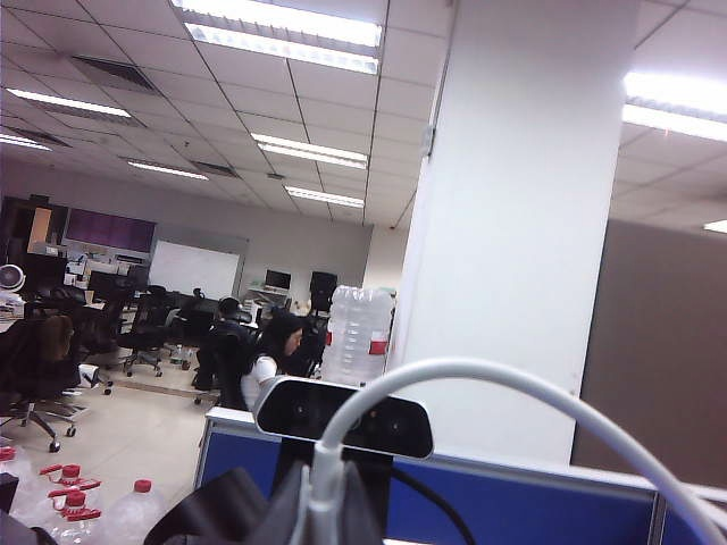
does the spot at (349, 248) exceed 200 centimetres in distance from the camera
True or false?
True.
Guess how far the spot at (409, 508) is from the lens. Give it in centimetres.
61.3 centimetres.
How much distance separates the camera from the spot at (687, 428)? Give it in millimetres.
1595 millimetres.
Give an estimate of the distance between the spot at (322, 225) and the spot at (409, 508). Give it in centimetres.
439.6 centimetres.
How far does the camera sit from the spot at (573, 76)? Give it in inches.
70.0 inches.
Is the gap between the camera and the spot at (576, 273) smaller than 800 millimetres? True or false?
False.
